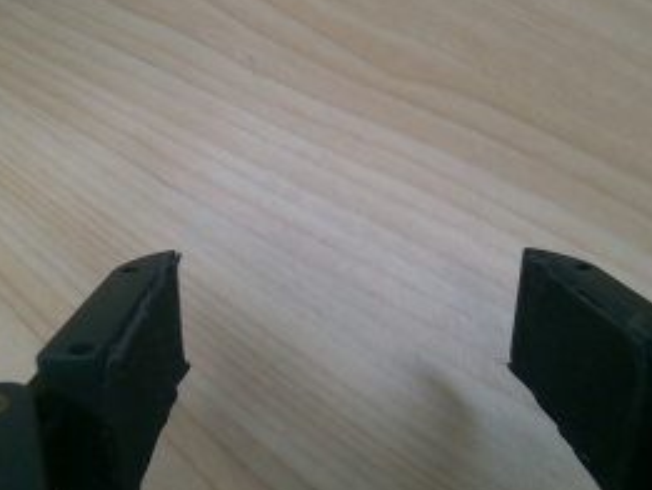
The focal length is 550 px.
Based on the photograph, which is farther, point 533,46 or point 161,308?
point 533,46

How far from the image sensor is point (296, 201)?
5.44 inches

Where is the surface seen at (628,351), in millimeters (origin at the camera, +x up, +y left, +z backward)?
(-13, -38, -70)

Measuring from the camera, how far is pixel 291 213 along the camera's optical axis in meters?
0.136

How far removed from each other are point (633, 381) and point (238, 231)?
3.52 inches

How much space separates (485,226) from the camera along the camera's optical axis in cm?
14.1

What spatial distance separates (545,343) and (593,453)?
0.057 ft

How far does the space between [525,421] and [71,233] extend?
0.112 m

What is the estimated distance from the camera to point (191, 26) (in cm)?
16.3

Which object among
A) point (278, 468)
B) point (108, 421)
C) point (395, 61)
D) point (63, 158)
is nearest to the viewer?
point (108, 421)

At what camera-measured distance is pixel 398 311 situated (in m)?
0.128

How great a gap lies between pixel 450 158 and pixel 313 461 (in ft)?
0.283

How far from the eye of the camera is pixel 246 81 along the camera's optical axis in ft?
0.508

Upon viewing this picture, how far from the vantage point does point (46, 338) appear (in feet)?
0.379

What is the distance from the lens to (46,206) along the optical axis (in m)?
0.130

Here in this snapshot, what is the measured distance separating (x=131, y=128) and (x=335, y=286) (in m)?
0.070

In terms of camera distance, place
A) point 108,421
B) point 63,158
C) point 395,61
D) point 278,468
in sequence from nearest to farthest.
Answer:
point 108,421, point 278,468, point 63,158, point 395,61

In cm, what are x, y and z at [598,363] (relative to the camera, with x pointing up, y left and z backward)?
(-1.6, -3.7, -7.6)

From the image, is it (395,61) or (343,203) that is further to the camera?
(395,61)

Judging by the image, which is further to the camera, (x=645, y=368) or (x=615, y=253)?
(x=615, y=253)

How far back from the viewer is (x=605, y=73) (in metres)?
0.171

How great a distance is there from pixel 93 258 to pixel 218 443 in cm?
5.2

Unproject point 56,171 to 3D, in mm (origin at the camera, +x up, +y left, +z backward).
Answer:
(19, 69, -135)
